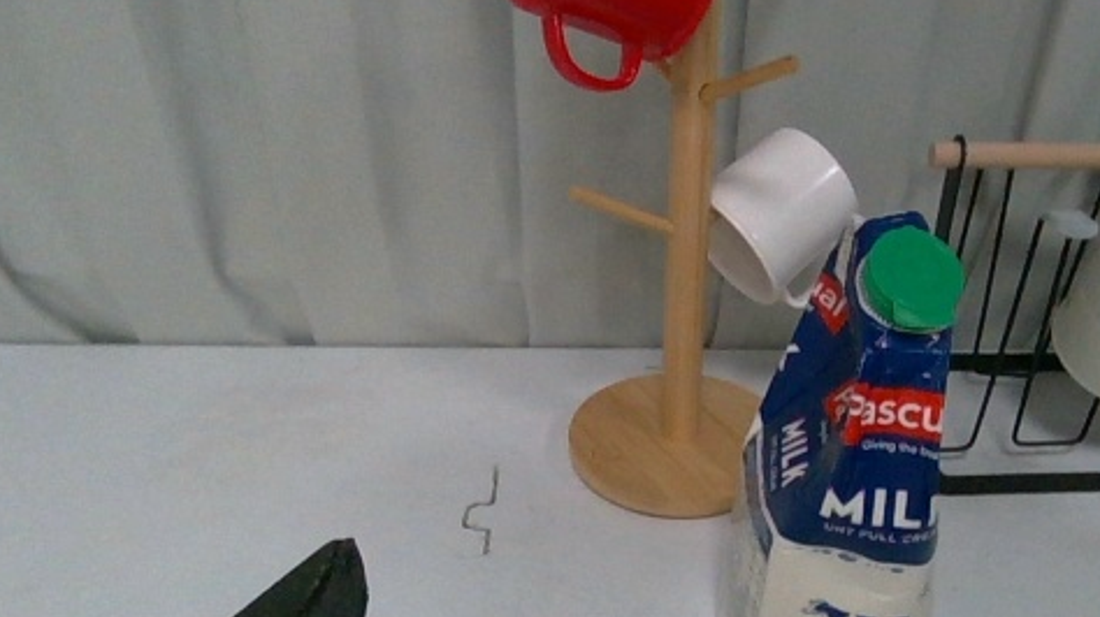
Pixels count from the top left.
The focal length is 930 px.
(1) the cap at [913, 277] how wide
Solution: 3.0 centimeters
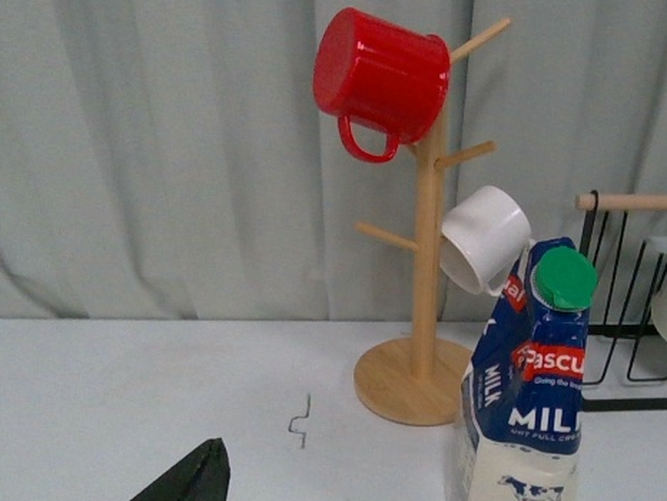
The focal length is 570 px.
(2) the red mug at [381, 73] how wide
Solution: 8.7 centimeters
